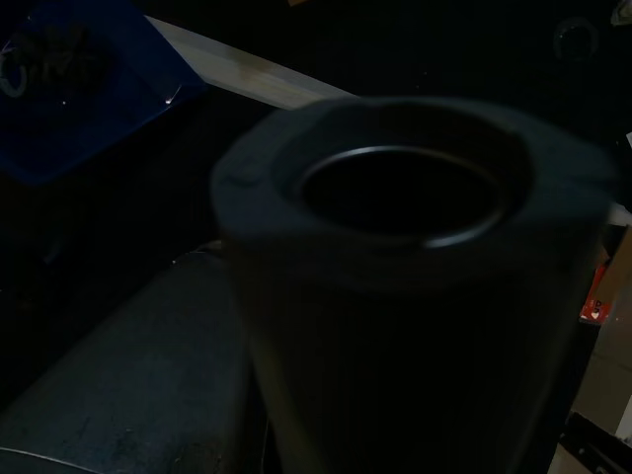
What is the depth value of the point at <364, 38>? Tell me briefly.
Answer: 46.3 cm.
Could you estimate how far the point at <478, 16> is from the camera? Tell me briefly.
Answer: 47.7 cm or so.
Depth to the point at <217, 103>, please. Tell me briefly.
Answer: Close to 45.6 cm.
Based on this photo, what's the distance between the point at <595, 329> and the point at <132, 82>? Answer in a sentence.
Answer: It comes to 71.4 cm.
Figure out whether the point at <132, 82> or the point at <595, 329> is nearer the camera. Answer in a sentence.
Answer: The nearer one is the point at <132, 82>.
